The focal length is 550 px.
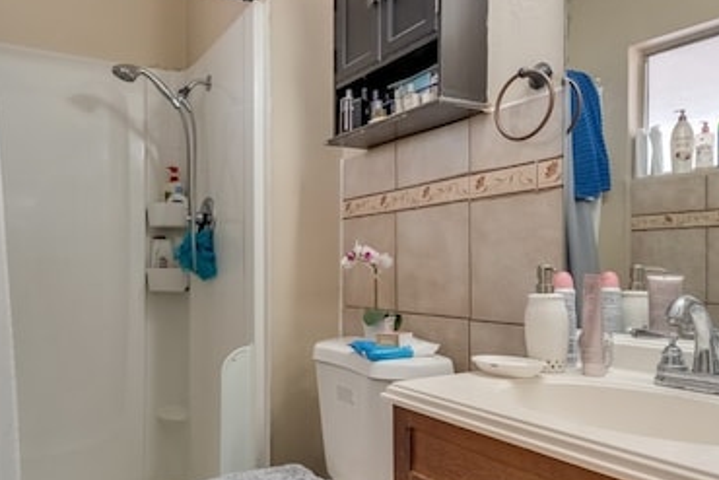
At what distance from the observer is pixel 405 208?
5.30ft

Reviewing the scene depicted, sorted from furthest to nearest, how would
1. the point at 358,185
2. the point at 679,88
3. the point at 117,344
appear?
the point at 117,344, the point at 358,185, the point at 679,88

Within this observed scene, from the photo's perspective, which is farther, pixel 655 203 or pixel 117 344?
pixel 117 344

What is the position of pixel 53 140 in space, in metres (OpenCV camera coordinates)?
(-1.25, -0.40, 2.08)

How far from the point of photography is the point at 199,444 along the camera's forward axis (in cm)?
209

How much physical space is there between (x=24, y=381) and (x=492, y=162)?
74.6 inches

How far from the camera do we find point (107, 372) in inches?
85.2

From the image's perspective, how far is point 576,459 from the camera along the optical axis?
0.71m

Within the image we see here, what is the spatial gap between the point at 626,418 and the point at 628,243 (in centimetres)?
36

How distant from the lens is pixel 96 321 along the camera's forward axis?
2154 millimetres

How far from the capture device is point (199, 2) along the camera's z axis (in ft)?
7.58

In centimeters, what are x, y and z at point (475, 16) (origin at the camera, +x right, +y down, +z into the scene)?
(26, -53, 141)

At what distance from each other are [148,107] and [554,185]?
5.72 ft

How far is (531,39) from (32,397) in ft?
6.90

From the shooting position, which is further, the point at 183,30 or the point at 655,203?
the point at 183,30

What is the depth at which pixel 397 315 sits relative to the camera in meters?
1.58

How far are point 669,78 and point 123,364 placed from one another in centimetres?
207

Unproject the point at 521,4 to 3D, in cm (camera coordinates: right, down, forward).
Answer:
(36, -54, 136)

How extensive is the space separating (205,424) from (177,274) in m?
0.62

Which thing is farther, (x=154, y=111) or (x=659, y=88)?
(x=154, y=111)

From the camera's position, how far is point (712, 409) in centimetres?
93

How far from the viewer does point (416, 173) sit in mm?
1583

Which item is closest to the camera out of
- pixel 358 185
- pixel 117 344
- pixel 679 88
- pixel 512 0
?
pixel 679 88
